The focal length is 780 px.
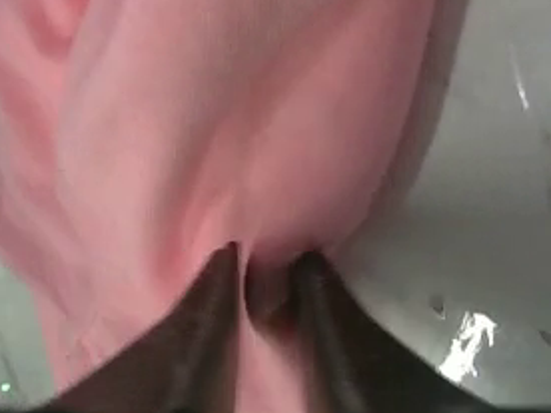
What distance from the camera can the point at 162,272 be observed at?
17.1 centimetres

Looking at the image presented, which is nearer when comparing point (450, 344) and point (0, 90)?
point (450, 344)

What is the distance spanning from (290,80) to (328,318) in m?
0.040

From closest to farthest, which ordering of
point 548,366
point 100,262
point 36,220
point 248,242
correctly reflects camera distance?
point 548,366, point 248,242, point 100,262, point 36,220

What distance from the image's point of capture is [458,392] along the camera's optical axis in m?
0.083

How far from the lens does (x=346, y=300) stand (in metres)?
0.115

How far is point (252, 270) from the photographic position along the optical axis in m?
0.149

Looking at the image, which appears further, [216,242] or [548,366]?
[216,242]

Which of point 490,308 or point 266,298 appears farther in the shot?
point 266,298

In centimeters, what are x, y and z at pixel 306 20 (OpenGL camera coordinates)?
(0.5, 2.8, -11.6)

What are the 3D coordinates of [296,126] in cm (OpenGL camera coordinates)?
(0.3, 1.3, -12.9)

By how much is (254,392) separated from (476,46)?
0.344ft

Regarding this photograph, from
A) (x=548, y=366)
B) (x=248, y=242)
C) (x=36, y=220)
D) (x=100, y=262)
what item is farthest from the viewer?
(x=36, y=220)

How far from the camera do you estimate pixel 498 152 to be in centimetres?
11.6

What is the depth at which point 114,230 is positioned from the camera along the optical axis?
170mm

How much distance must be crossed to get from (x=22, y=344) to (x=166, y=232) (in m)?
0.250

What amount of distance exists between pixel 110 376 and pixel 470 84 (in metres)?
0.066

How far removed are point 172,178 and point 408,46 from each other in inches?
2.11

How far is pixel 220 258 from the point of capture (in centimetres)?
13.8

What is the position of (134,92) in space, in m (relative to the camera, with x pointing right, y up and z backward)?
(-0.025, 0.021, -0.140)

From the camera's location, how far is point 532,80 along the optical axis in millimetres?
106

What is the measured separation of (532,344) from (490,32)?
0.166ft

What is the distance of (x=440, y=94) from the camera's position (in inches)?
4.73
